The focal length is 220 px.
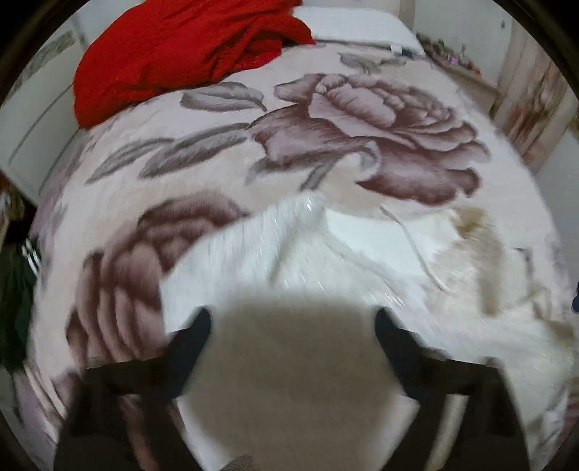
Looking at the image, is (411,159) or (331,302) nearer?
(331,302)

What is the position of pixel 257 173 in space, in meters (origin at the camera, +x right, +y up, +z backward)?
(-0.042, 0.094, -0.283)

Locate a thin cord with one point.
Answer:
(414, 247)

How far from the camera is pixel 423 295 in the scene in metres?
0.182

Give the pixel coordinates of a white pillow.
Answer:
(355, 25)

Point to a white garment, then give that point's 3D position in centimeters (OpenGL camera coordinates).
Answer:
[289, 253], at (0.0, -0.9, -21.5)

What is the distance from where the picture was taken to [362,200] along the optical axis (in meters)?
0.256

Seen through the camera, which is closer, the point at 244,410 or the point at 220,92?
the point at 244,410

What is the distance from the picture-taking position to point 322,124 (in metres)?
0.323

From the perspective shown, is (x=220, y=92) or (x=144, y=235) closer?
(x=144, y=235)

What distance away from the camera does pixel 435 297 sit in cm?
17.9

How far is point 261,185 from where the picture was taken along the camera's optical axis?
0.273 meters

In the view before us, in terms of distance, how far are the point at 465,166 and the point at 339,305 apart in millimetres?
338

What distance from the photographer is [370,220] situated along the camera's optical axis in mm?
241

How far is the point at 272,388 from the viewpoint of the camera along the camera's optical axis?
0.567 ft

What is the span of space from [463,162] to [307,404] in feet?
1.422

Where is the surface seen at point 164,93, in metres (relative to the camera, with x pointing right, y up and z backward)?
(-0.348, 0.418, -0.439)

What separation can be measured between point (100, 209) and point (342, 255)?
1.309 feet

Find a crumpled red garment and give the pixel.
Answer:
(174, 53)

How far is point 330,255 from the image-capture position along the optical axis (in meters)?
0.211

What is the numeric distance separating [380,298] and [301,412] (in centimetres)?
13.1
